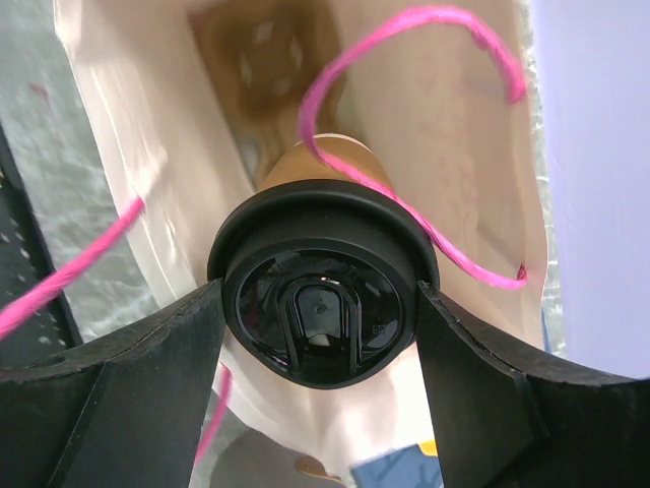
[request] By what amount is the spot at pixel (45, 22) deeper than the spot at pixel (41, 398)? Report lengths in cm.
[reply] 24.9
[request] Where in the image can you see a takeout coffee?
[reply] (323, 266)
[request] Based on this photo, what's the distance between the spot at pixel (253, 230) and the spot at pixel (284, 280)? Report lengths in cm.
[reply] 2.0
